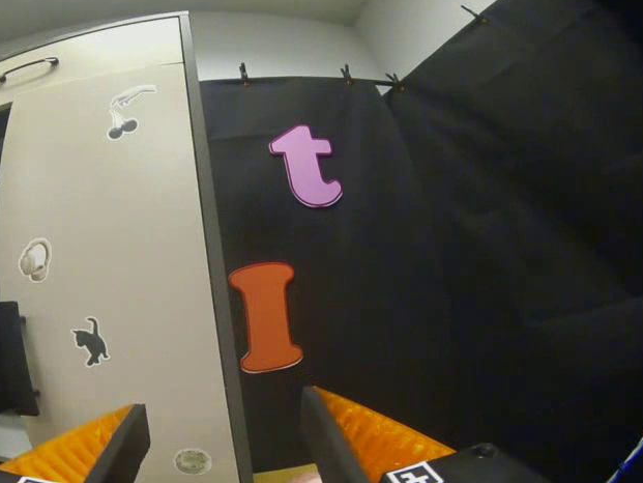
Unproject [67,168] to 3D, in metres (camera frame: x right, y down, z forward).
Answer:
(-0.277, -0.102, 0.284)

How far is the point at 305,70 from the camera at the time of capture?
1561 millimetres

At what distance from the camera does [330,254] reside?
2.895 feet

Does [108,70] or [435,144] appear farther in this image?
[435,144]

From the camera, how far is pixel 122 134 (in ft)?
1.031

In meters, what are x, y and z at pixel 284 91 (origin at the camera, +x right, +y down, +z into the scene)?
(-0.086, -0.550, 0.978)

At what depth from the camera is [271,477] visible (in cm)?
63.3

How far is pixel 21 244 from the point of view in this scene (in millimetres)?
248

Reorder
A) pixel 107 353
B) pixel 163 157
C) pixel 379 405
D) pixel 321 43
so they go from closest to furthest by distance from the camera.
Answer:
pixel 107 353 → pixel 163 157 → pixel 379 405 → pixel 321 43

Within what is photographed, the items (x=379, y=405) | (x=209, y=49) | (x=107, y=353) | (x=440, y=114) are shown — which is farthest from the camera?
(x=209, y=49)

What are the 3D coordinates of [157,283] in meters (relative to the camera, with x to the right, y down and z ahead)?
(-0.160, 0.047, 0.294)

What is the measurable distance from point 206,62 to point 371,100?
0.873 metres

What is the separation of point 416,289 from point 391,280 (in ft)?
0.300

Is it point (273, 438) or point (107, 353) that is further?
point (273, 438)

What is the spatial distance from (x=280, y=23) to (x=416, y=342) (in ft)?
6.668

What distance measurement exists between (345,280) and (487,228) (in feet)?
1.517

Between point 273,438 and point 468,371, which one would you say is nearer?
point 273,438

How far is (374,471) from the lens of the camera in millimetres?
81

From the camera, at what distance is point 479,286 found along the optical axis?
89.8cm

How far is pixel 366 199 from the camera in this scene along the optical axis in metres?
0.960

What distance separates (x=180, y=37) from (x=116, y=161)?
0.892 ft

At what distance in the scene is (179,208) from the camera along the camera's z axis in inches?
12.55

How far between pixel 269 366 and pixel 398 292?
1.383 ft
